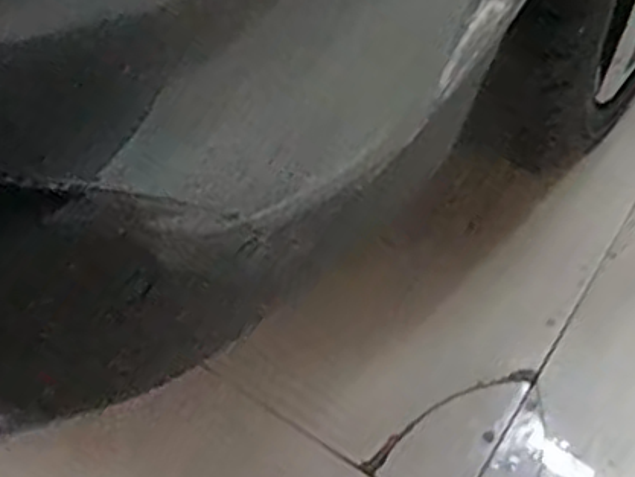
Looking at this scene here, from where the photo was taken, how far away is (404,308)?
91.0cm

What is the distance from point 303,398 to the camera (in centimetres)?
88.6

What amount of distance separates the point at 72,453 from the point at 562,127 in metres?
0.560

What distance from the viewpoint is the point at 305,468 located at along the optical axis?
873 mm

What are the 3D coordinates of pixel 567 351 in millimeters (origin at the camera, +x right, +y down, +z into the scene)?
(236, 105, 883)

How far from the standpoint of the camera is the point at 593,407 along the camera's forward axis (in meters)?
0.850

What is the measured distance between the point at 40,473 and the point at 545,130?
57.7 centimetres

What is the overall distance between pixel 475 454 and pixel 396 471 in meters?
0.074

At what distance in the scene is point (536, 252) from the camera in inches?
36.23

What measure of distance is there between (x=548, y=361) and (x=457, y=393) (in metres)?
0.091

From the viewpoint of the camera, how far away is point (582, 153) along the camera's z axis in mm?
908

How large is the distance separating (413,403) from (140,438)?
25.8 cm

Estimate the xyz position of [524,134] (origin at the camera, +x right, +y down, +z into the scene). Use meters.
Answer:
(0.201, -0.101, 0.894)

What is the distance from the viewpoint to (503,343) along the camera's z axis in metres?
0.894

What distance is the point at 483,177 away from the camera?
908mm

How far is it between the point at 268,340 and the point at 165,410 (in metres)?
0.117

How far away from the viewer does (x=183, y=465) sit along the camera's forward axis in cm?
87.4

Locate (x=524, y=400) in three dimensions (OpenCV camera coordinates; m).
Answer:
(0.192, 0.148, 0.872)
